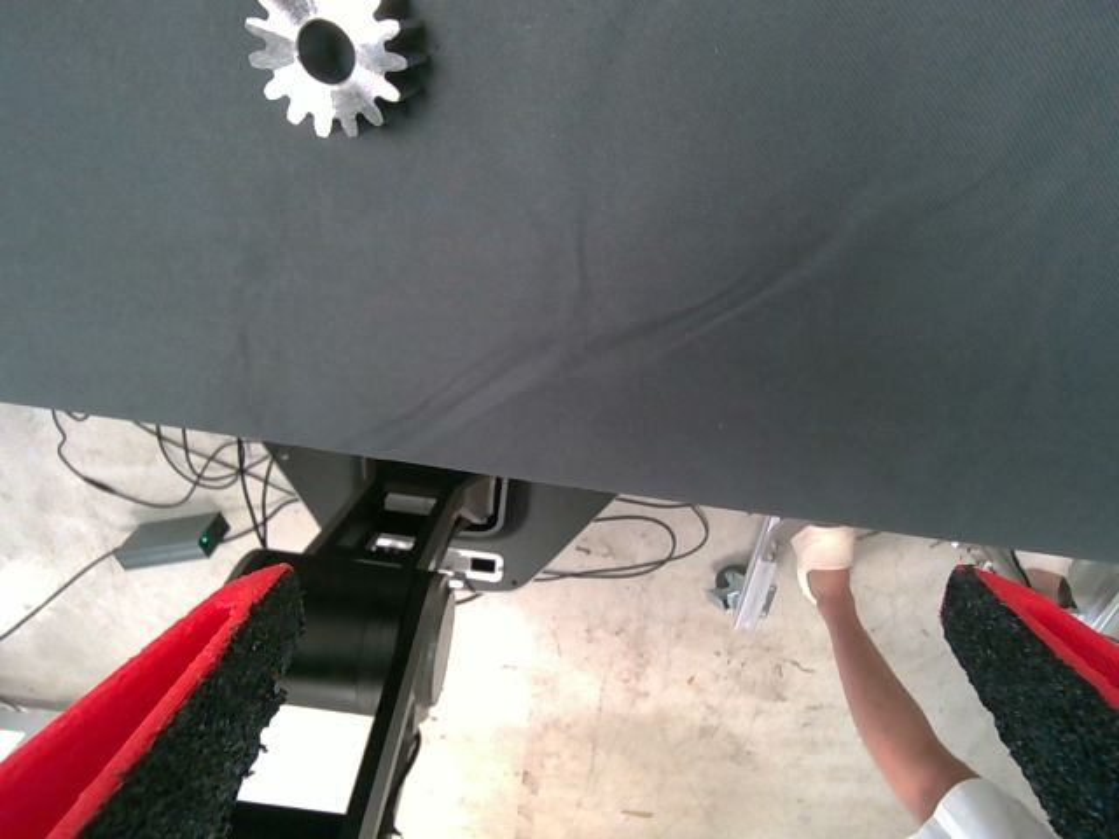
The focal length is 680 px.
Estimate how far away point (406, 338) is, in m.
0.242
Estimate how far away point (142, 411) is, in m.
0.264
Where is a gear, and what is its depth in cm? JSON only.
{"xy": [327, 56], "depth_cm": 17.8}
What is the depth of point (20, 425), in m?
1.483
